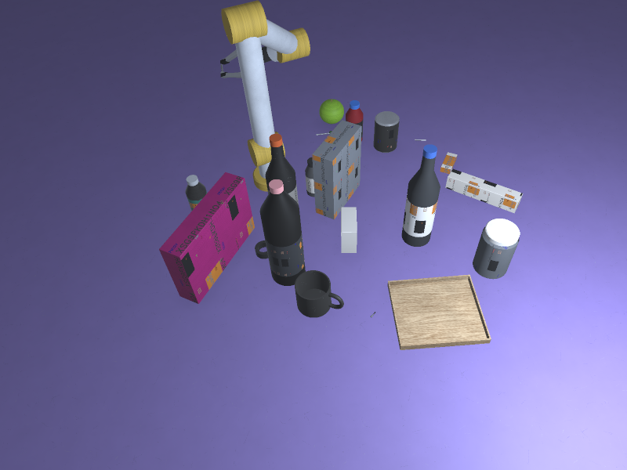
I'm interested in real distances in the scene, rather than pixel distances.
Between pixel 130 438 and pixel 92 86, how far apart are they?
1.399 m

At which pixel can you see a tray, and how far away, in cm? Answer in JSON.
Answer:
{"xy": [437, 312], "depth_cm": 118.2}

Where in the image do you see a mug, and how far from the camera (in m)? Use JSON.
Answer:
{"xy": [315, 289], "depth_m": 1.241}

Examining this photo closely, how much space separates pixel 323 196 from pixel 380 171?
0.259m

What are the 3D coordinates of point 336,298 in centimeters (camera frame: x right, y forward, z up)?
(5.3, 114.8, -14.5)

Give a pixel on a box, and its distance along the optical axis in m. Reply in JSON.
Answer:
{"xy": [349, 229], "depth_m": 1.256}

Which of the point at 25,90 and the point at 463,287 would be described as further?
the point at 25,90

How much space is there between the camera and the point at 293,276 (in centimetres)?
123.2

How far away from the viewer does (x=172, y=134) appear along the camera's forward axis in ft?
5.531

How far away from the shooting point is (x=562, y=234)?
1323 millimetres

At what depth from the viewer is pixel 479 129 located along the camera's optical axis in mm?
1625

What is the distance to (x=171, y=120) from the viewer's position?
5.704 ft

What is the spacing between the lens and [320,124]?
1.684 m

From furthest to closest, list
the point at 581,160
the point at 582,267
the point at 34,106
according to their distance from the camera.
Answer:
the point at 34,106, the point at 581,160, the point at 582,267

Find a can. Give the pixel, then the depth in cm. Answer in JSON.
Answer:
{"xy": [385, 131], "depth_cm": 150.5}

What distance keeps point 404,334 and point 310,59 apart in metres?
1.247

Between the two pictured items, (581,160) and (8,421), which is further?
(581,160)

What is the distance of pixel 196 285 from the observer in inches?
46.98

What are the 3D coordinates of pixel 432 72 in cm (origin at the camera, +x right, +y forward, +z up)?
(44.2, 185.7, 60.6)

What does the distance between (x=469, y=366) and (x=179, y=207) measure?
2.937 feet

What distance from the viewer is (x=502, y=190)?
1374mm
